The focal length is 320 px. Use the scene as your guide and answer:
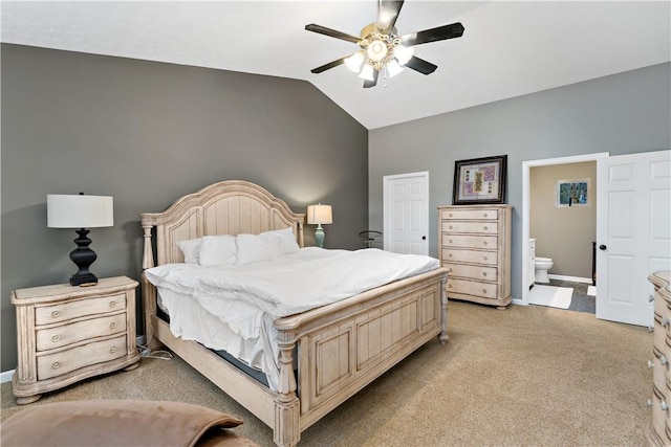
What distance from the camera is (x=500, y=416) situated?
6.76ft

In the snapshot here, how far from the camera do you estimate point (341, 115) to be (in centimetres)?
541

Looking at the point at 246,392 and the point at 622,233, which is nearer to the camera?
the point at 246,392

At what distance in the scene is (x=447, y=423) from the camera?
1.99 m

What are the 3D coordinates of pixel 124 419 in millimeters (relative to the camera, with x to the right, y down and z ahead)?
(-484, 449, 729)

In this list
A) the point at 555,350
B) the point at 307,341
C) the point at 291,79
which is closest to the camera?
the point at 307,341

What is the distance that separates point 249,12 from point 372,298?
2.62 m

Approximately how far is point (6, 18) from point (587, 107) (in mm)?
5743

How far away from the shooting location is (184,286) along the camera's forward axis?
2400mm

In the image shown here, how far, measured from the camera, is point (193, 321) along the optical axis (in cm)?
229

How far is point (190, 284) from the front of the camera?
2316 mm

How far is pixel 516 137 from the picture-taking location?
446 cm

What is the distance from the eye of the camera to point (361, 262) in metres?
2.68

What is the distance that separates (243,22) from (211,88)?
1071mm

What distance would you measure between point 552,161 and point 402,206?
2281mm

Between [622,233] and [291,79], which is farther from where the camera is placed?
[291,79]

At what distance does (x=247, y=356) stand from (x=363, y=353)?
0.78 m

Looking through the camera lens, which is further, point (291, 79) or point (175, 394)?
point (291, 79)

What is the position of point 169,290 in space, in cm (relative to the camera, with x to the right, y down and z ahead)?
(-140, 56, 267)

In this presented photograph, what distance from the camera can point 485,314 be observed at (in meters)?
4.08

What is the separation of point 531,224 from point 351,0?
5.64 meters

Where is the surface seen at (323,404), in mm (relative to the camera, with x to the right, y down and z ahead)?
(-70, 1058, 1856)

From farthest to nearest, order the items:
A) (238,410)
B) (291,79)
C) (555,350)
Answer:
(291,79) → (555,350) → (238,410)
